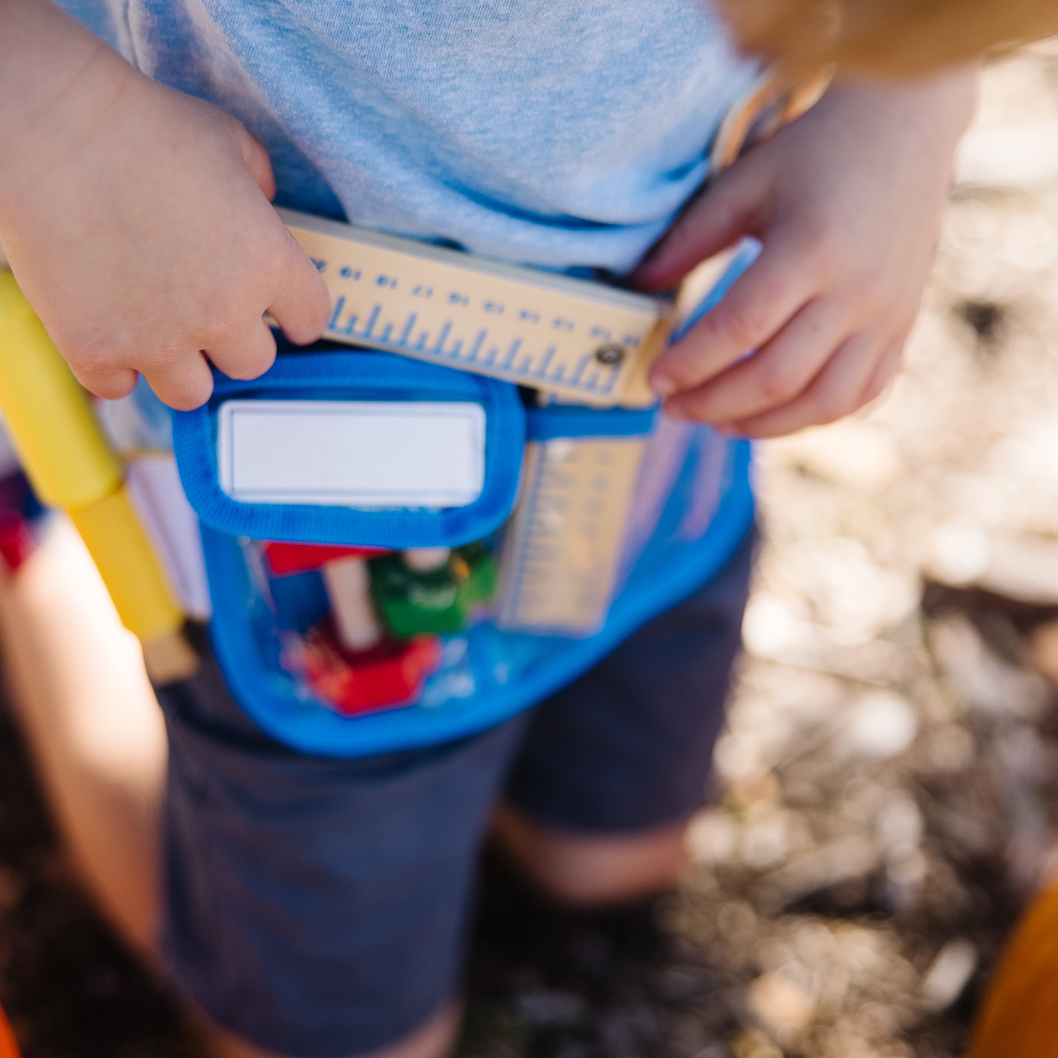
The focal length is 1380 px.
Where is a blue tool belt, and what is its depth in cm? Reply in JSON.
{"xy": [469, 547], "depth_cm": 44.0}
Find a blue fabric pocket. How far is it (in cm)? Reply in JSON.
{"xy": [354, 388], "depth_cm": 37.8}
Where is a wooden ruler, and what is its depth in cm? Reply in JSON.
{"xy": [486, 314], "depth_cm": 37.9}
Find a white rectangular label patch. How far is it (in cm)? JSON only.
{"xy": [352, 453], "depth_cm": 36.7}
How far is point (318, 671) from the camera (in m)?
0.448
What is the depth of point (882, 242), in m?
0.397
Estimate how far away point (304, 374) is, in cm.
37.2
